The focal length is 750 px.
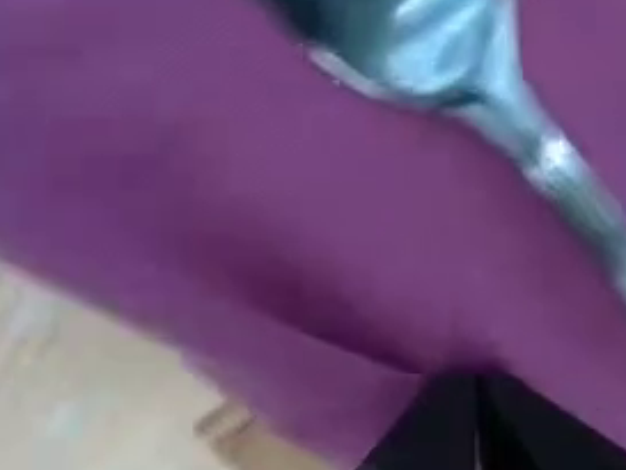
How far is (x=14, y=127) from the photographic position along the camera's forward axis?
0.111 meters

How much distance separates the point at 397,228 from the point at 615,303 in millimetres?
37

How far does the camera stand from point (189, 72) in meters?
0.108

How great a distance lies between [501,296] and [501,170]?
0.062 feet

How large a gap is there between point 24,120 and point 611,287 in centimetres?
8.9

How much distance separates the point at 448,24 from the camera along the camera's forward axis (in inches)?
4.05

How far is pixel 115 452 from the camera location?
126 mm

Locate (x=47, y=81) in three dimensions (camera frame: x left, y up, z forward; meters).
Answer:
(0.036, 0.021, 0.109)

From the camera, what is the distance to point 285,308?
0.112 m

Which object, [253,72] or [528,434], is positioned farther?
[253,72]

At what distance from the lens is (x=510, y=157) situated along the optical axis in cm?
10.9

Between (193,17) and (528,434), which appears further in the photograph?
(193,17)

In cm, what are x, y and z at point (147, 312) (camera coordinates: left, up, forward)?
(2.4, -1.2, 11.5)

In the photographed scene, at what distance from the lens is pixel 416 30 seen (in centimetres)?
10.3

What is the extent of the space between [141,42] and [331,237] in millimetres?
37

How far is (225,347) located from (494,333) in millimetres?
41

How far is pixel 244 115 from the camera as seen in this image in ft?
0.355

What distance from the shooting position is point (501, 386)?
94 millimetres

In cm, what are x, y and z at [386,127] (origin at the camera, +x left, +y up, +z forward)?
(-1.1, 1.5, 10.8)

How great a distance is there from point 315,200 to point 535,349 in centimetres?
4.1

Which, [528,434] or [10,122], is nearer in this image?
[528,434]
